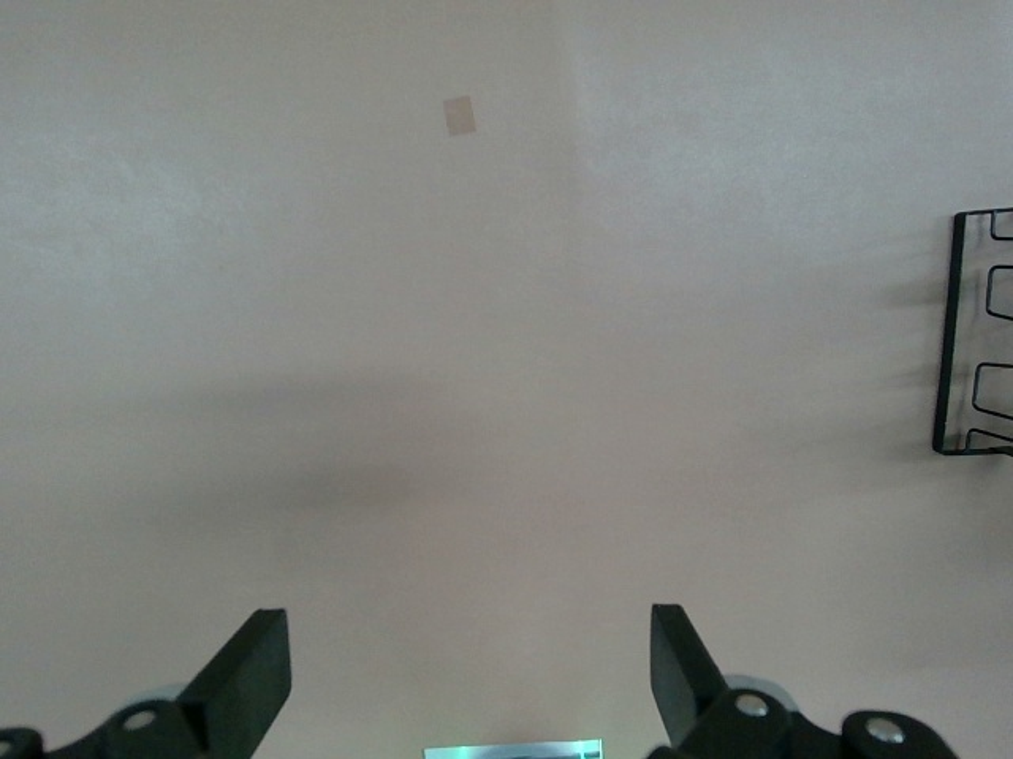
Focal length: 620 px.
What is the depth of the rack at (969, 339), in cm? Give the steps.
Real span ≈ 22.9 cm
Opposite edges: (972, 211), (972, 454)
Apparent span = 454 − 211 = 243 px
Depth = focal length × real span ÷ apparent span = 620 × 22.9 ÷ 243 = 58.4 cm
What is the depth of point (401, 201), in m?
0.542
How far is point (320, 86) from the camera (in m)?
0.522
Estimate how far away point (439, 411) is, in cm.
58.2
